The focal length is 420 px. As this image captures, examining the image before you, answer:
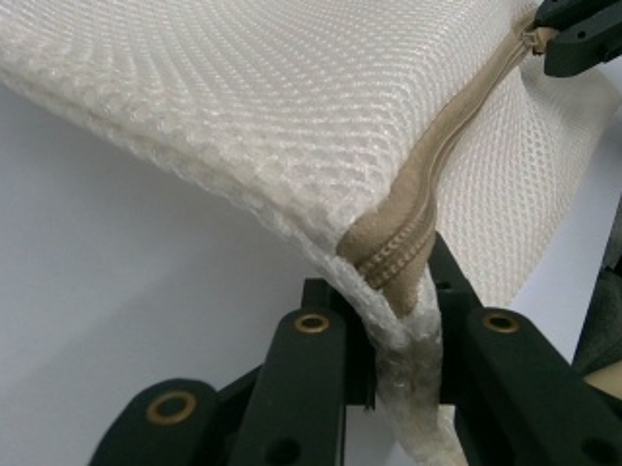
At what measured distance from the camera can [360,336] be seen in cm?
7.7

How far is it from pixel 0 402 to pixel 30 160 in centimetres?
6.7

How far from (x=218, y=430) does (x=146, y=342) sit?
0.203ft

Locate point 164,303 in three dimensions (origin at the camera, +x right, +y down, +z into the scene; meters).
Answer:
(-0.040, 0.019, 0.116)

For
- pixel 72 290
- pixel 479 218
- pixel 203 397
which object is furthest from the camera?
pixel 479 218

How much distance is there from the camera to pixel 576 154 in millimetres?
197

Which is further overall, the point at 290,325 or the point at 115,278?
the point at 115,278

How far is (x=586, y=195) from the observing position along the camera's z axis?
20.8 cm

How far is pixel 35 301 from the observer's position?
0.106m

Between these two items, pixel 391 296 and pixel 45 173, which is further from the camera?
pixel 45 173

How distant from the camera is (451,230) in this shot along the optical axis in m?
0.136

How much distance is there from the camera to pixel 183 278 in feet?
0.399

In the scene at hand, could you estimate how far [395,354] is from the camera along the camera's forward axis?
0.073 m

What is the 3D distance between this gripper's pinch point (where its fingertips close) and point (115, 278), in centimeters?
7.0

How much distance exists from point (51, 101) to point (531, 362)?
0.105 m

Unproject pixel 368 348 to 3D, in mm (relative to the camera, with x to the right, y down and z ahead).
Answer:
(11, 21, 77)

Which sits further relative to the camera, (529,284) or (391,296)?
(529,284)

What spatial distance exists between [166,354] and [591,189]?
0.219 m

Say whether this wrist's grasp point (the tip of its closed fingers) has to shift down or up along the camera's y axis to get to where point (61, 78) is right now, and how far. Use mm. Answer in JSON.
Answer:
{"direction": "up", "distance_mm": 39}

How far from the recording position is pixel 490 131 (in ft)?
0.558

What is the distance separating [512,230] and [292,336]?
4.65 inches

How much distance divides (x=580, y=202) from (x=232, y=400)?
208mm

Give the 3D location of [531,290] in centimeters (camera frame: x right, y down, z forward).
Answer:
(8.8, 2.3, 16.2)

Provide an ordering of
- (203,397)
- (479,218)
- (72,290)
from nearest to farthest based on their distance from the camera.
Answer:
(203,397), (72,290), (479,218)

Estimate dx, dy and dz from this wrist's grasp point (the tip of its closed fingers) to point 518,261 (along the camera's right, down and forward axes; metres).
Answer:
(0.058, 0.004, 0.037)

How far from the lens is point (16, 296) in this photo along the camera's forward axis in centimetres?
10.6

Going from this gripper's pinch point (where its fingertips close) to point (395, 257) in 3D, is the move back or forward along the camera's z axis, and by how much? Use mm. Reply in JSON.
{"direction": "back", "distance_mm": 37}
